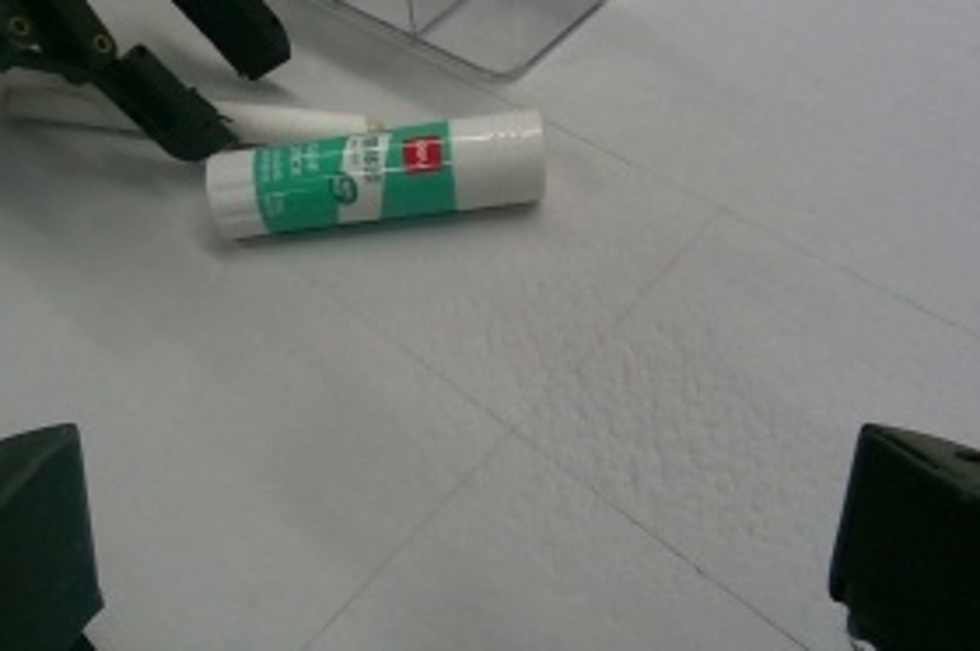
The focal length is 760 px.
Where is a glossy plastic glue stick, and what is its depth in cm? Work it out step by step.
Pixel: (460, 166)
Opposite edges: (212, 197), (542, 154)
Apparent size = sqrt((542 - 212)^2 + (197 - 154)^2) = 333 px
True size ≈ 9.4 cm
Depth = focal length * true size / apparent size = 760 * 9.4 / 333 = 21.5 cm
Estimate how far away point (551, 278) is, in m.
0.213
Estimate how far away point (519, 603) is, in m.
0.172
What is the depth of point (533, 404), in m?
0.195
